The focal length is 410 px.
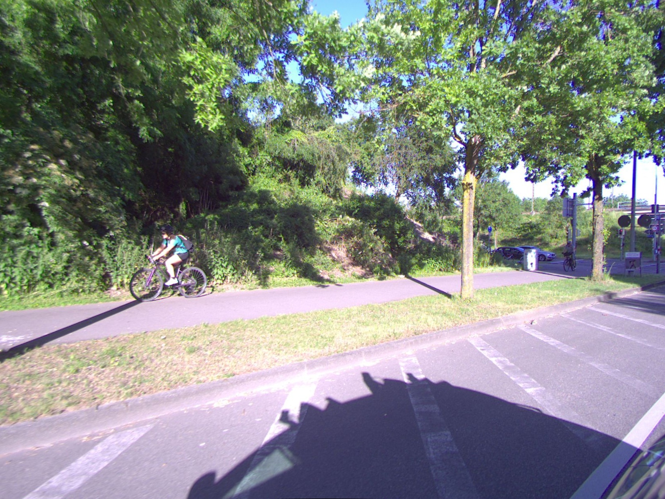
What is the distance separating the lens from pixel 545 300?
1067 centimetres

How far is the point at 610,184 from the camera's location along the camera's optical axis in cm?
1642

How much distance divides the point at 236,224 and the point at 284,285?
4.55 meters

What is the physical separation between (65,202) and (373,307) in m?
7.09

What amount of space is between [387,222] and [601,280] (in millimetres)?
8750

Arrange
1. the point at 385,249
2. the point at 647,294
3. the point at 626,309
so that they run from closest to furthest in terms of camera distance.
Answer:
1. the point at 626,309
2. the point at 647,294
3. the point at 385,249

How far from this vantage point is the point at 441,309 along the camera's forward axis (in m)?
8.84

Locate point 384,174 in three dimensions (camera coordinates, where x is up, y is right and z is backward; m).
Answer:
(5.62, 4.00, -32.00)

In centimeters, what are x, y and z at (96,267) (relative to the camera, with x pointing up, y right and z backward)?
(-42, -561, -971)

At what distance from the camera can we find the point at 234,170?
18.3m

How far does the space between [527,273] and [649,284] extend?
14.0ft

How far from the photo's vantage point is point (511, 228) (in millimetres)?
73306

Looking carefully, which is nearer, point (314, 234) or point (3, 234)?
point (3, 234)

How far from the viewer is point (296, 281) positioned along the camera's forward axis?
12.7m

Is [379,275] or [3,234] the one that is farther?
[379,275]

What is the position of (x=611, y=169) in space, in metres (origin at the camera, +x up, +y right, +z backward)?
(3.00, 10.79, -16.10)

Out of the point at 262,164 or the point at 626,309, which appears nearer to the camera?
the point at 626,309

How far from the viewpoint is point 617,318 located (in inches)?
349

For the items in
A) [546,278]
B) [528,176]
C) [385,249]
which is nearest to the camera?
[546,278]

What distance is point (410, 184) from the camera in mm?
27656

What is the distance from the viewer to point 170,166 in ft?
54.7

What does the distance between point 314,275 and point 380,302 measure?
4554mm

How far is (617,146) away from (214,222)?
49.0ft
